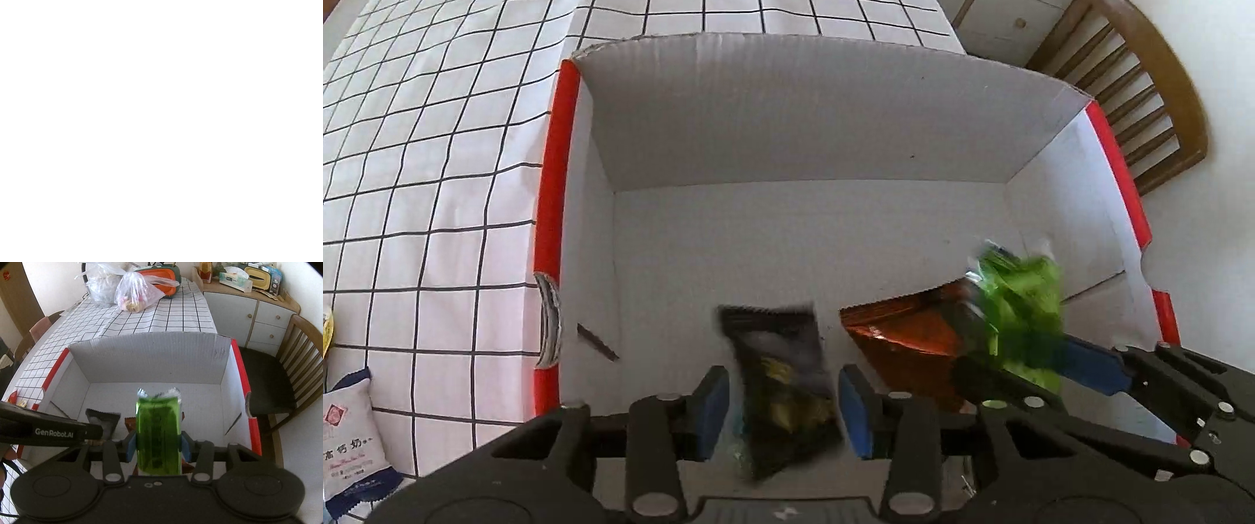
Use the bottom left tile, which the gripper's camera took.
1. Please tell me the depth of the green snack packet at (158, 433) as seen from the camera. (in centimetres) Just the number.
12.7
2. what is distance of the wooden chair at (282, 374) to the camera
(in centimetres) Just the number.
62.9
3. Which of the two, the cabinet at (252, 314) or the orange container at (161, 274), is further from the camera?
cabinet
4. When you look at this picture and think about how far things are from the camera, which would you say is nearer, the point at (51, 312) or the point at (99, 394)?
point at (99, 394)
5. Is the point at (131, 336) more in the foreground than the point at (269, 370)? Return a boolean.
true
